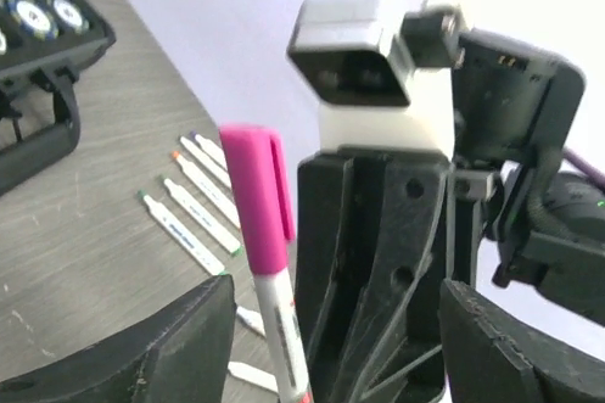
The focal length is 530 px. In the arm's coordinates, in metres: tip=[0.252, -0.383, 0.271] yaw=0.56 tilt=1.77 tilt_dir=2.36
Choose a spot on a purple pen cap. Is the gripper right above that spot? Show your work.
Purple pen cap: at (252, 150)
Going straight down, the gripper lands at: (297, 318)
Error right in the image ≈ -0.046 m
Error up in the image ≈ 0.000 m
Image right, in the arm's axes = (cos(yaw), sin(yaw)) = (cos(0.56), sin(0.56)) = (0.847, 0.531)
Image up, in the arm's axes = (-sin(yaw), cos(yaw)) = (-0.531, 0.847)
Move = error right × image right + error up × image up = -0.046 × (0.847, 0.531) + 0.000 × (-0.531, 0.847) = (-0.039, -0.024) m
Target = tip + move = (0.252, -0.383) + (-0.039, -0.024) = (0.213, -0.407) m
Length of the move = √((-0.039)² + (-0.024)²) = 0.046 m
Lined up (within 0.02 m)? 0.046 ≥ 0.02, so no
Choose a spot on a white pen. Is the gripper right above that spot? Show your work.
White pen: at (160, 213)
Going straight down, the gripper lands at: (297, 318)
Error right in the image ≈ 0.008 m (as if seen from straight overhead; perspective puts the point's pixel left of the landing spot)
Error up in the image ≈ 0.305 m
Image right, in the arm's axes = (cos(yaw), sin(yaw)) = (cos(0.56), sin(0.56)) = (0.847, 0.531)
Image up, in the arm's axes = (-sin(yaw), cos(yaw)) = (-0.531, 0.847)
Move = error right × image right + error up × image up = 0.008 × (0.847, 0.531) + 0.305 × (-0.531, 0.847) = (-0.155, 0.263) m
Target = tip + move = (0.252, -0.383) + (-0.155, 0.263) = (0.097, -0.120) m
Length of the move = √((-0.155)² + 0.263²) = 0.305 m
Lined up (within 0.02 m)? 0.305 ≥ 0.02, so no
